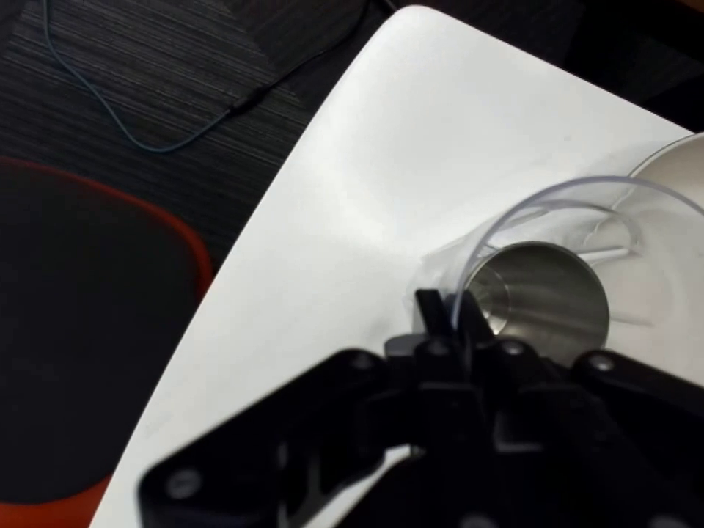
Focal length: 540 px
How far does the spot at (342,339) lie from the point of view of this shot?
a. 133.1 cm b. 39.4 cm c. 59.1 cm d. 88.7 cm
b
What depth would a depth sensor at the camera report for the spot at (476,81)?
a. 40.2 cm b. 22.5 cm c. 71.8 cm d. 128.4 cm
a
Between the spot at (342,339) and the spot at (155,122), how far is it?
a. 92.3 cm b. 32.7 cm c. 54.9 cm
a
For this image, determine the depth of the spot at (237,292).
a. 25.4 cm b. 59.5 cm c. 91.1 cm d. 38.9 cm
d
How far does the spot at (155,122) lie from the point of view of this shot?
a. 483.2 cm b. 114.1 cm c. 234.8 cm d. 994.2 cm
b
